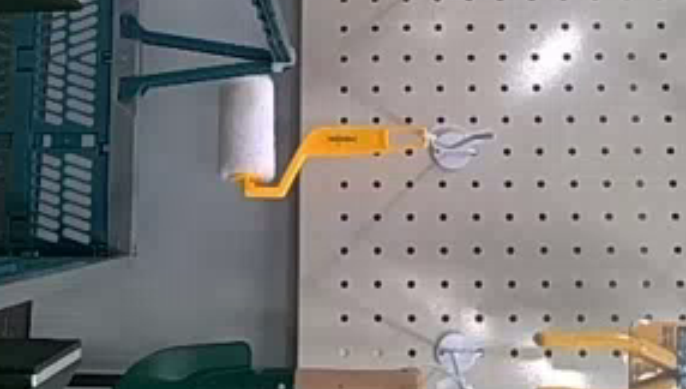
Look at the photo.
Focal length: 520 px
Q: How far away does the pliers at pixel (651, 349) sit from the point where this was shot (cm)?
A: 40.0
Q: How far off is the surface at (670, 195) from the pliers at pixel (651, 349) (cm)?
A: 14.4
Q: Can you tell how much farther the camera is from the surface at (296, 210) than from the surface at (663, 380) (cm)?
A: 10.1
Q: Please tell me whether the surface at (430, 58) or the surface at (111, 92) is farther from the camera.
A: surface at (430, 58)
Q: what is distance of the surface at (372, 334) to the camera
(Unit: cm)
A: 45.4
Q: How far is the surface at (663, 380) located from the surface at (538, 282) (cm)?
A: 11.2
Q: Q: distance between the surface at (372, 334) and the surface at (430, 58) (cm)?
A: 25.3
